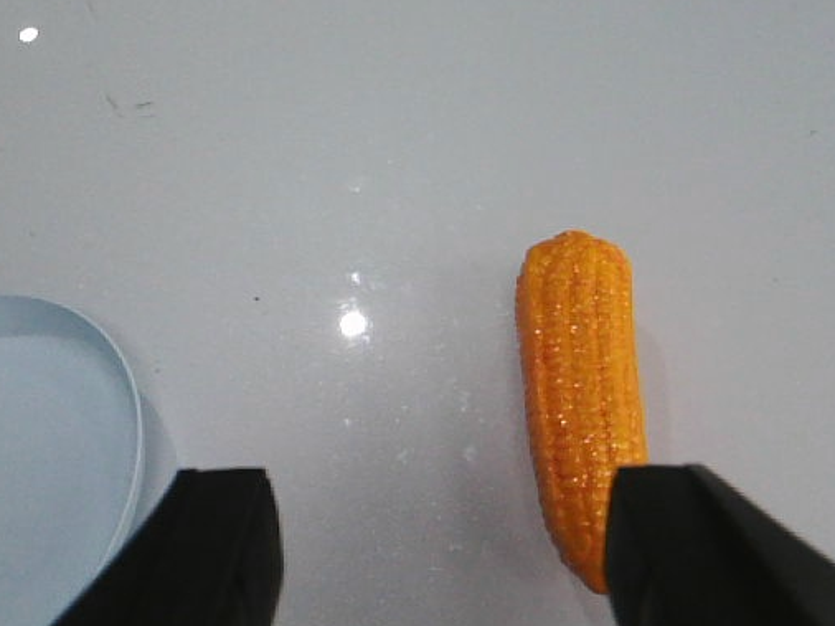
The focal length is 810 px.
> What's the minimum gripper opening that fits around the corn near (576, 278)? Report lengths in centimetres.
Roughly 4.0 centimetres.
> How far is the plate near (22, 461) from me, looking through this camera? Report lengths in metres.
0.355 metres, roughly.
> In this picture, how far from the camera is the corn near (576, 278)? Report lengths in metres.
It's 0.310 metres away.
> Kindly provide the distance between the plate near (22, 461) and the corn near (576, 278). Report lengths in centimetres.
Somewhere around 24.9 centimetres.
